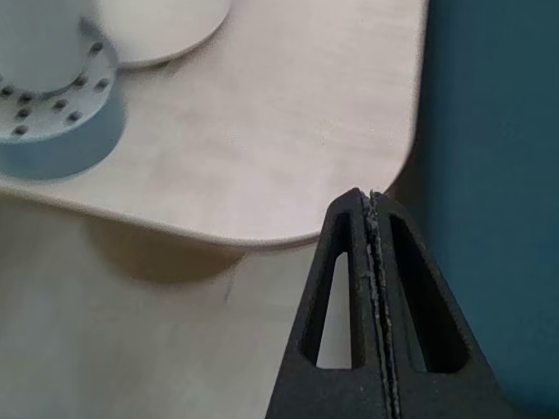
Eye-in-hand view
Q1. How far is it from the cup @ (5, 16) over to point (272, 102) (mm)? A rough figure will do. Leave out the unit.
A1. 201

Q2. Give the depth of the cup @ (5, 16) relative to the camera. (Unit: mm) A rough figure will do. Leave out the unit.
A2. 317

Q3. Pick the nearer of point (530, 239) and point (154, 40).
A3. point (154, 40)

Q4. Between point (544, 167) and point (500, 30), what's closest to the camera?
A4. point (544, 167)

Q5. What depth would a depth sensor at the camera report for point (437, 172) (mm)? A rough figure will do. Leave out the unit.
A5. 835

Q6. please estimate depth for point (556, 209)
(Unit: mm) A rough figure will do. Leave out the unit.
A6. 801

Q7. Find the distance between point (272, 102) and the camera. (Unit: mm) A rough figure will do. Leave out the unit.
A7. 446

